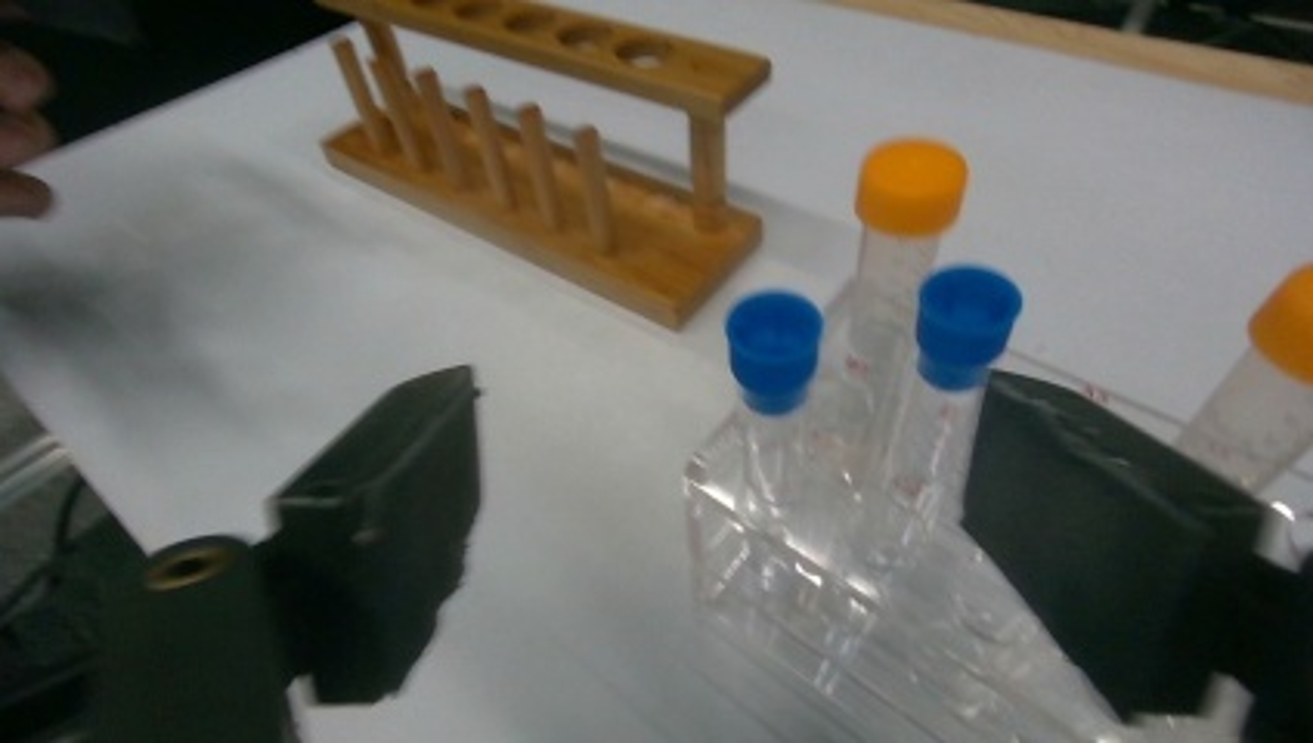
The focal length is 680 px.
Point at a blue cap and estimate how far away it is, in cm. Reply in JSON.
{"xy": [772, 323], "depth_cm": 11.7}
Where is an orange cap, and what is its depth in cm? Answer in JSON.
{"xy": [915, 168], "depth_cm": 13.4}
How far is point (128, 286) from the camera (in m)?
0.321
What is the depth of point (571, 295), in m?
0.294
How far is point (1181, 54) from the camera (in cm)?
43.4
